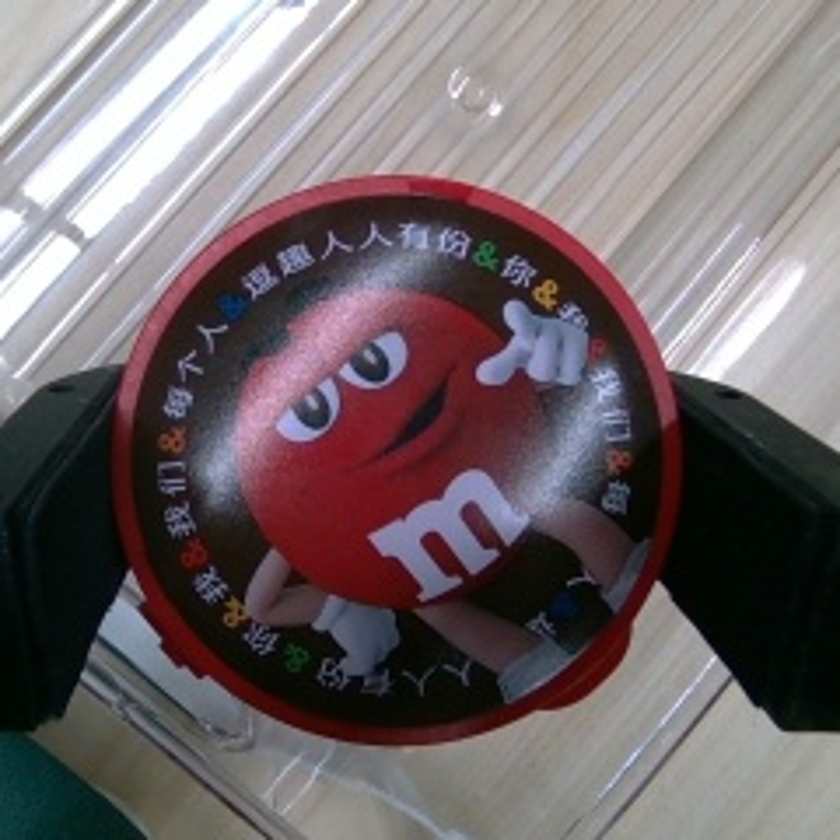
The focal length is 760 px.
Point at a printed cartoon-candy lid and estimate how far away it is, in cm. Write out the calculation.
Position in the image: (400, 449)
Edges: (397, 176), (397, 743)
Span in pixels = 743 - 176 = 567 px
True span: about 5.6 cm
Distance = focal length * true span / span in pixels = 760 * 5.6 / 567 = 7.5 cm
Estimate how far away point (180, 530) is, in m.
0.07
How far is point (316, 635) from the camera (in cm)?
7.4
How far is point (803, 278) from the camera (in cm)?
18.3
